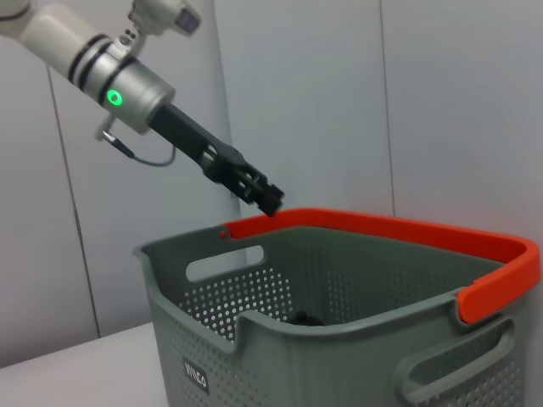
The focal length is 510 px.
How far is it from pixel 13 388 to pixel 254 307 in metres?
0.342

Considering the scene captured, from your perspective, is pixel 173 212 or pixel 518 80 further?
pixel 173 212

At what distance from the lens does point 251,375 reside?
35.9 centimetres

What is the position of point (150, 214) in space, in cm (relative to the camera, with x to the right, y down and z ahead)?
(-20.4, 1.2, 83.4)

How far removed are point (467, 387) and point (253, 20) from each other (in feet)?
1.815

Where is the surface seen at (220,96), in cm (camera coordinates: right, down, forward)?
(-9.3, -18.2, 84.6)

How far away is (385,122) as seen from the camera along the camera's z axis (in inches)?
22.29

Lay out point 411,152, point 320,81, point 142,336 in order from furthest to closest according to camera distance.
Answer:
point 142,336, point 320,81, point 411,152

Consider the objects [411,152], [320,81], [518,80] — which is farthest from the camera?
[320,81]

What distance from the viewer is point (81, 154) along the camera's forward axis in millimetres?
774

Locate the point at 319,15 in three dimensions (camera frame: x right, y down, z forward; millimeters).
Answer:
(51, -228, 617)

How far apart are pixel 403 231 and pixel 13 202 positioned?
553 mm

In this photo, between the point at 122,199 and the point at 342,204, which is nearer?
the point at 342,204

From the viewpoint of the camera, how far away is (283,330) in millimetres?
310

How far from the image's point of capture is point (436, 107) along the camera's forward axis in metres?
0.502

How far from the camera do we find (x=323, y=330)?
0.303 m

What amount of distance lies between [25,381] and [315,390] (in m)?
0.550

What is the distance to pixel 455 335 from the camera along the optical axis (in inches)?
13.76

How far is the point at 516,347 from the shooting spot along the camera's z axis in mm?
417

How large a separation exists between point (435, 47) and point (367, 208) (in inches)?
8.07

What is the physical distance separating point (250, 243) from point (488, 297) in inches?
13.39

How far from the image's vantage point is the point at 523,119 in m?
0.429

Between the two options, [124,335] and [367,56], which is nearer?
[367,56]
